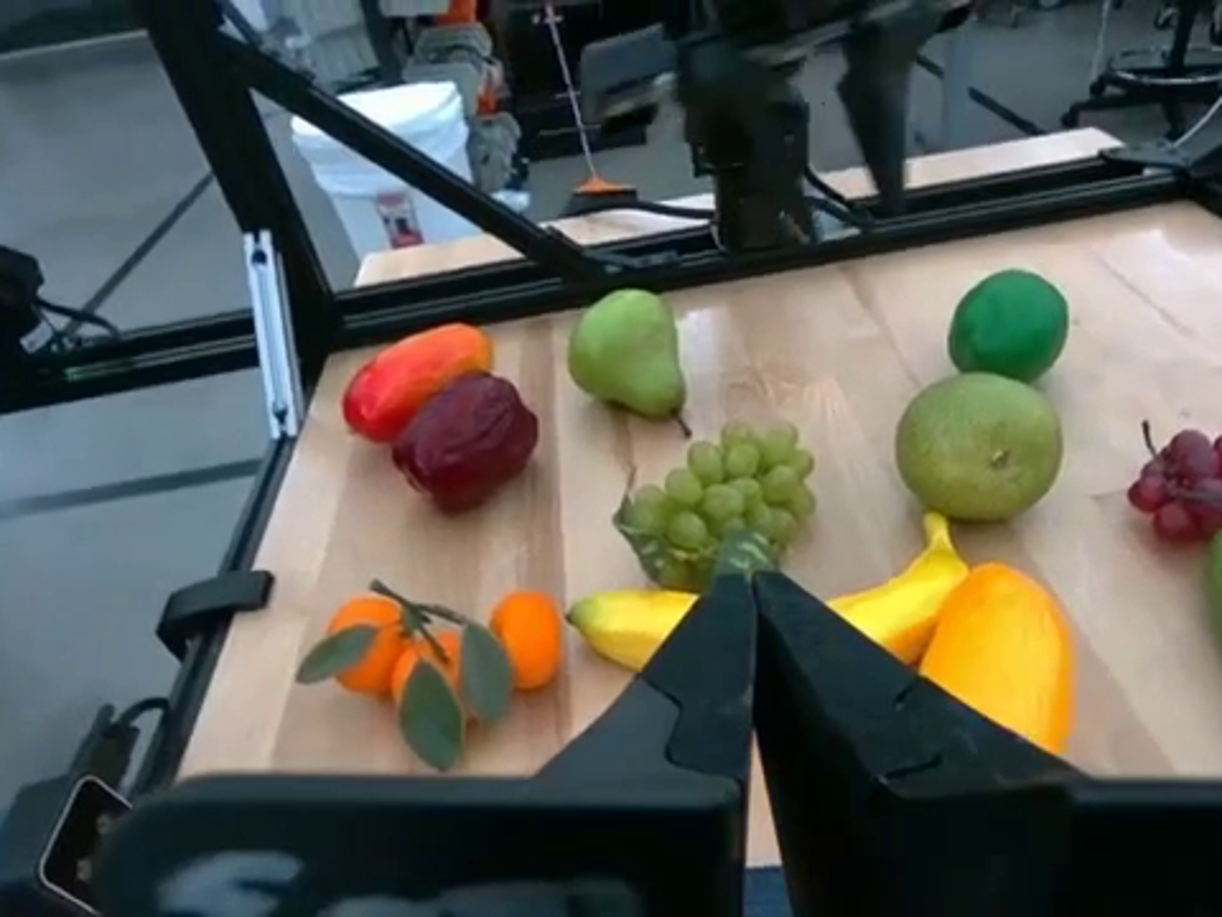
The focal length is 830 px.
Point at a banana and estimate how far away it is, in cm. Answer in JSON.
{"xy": [625, 620], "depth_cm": 37.3}
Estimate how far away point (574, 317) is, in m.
0.655
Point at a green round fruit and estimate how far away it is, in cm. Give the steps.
Pixel: (1009, 322)
Opposite edges: (956, 314), (1064, 333)
Apparent span = sqrt((1064 - 956)**2 + (333 - 314)**2) = 110 px
Physical span ~ 6.2 cm
Depth = focal length * physical span / apparent span = 830 * 6.2 / 110 = 46.8 cm
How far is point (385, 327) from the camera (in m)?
0.656
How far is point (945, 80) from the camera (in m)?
2.890
